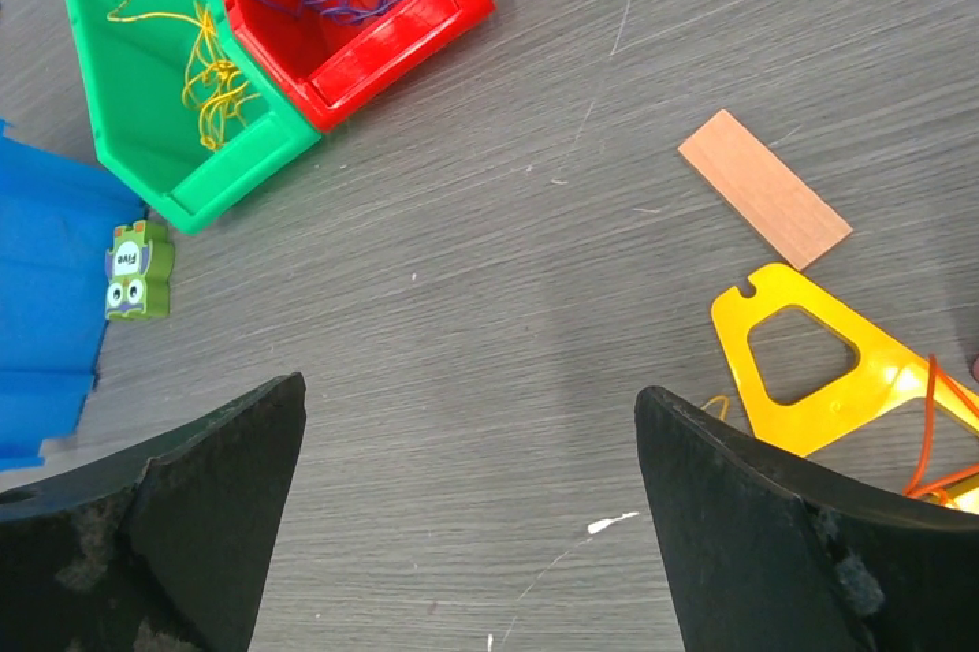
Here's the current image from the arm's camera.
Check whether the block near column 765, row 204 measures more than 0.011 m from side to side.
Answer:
yes
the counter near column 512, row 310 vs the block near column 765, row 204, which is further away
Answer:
the counter
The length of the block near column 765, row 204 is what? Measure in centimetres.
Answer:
7.4 cm
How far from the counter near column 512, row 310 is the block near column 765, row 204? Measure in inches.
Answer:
5.0 in
